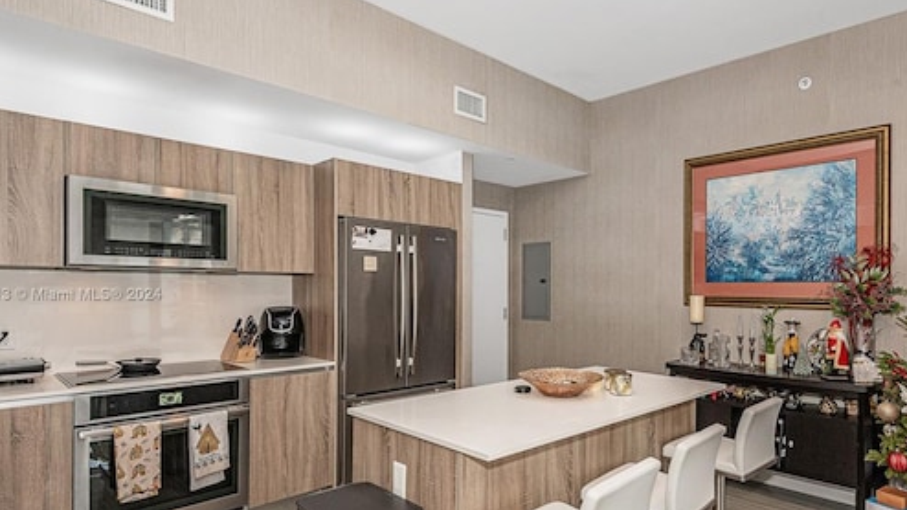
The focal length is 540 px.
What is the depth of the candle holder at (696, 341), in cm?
416.0
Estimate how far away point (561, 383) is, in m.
2.410
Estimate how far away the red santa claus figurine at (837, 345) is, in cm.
348.2
